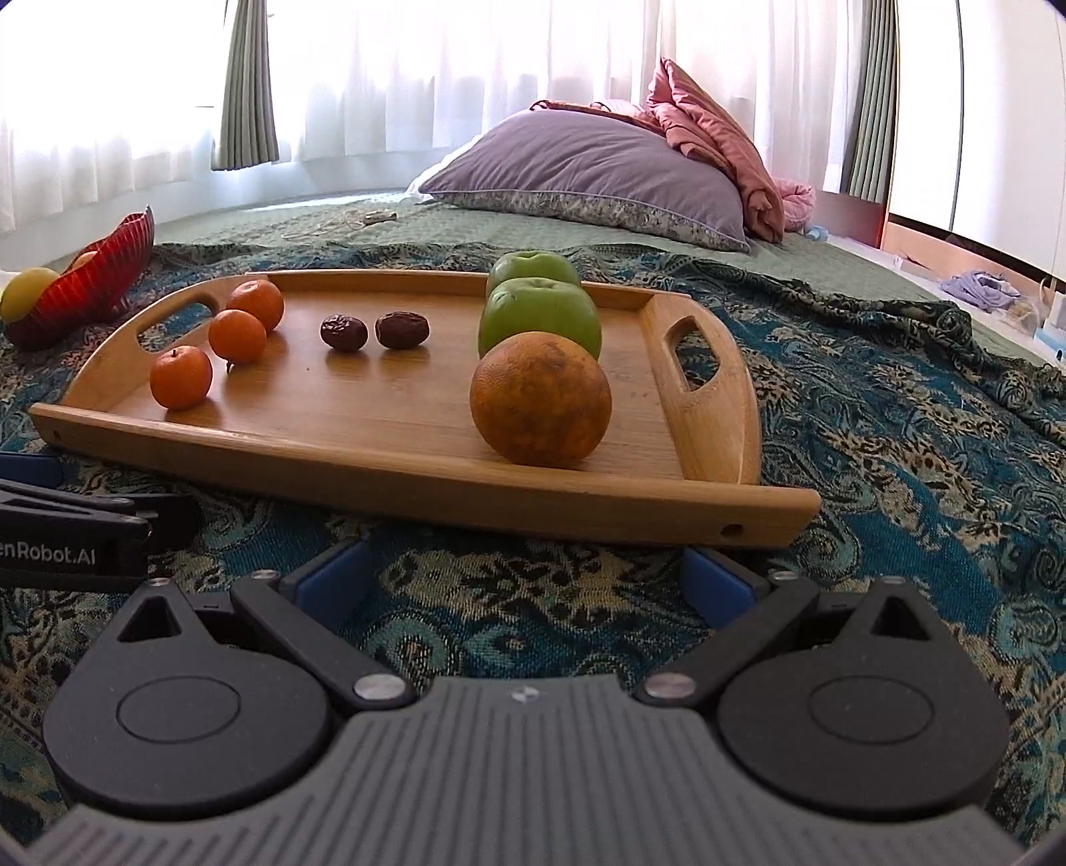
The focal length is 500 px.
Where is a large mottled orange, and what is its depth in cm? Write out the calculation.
Pixel: (538, 392)
Endpoints: (470, 391), (611, 406)
Apparent size = sqrt((611 - 470)**2 + (406 - 391)**2) = 142 px
Physical size ~ 5.0 cm
Depth = focal length * physical size / apparent size = 500 * 5.0 / 142 = 17.6 cm
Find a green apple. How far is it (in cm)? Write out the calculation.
Pixel: (524, 305)
Endpoints: (481, 316), (598, 319)
Apparent size = sqrt((598 - 481)**2 + (319 - 316)**2) = 117 px
Physical size ~ 5.2 cm
Depth = focal length * physical size / apparent size = 500 * 5.2 / 117 = 22.2 cm
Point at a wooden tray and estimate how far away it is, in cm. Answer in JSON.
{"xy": [372, 431], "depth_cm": 20.6}
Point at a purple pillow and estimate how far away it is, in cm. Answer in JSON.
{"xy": [575, 166], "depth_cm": 85.2}
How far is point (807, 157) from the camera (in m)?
1.322
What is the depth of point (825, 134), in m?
1.268
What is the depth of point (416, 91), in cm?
136.2
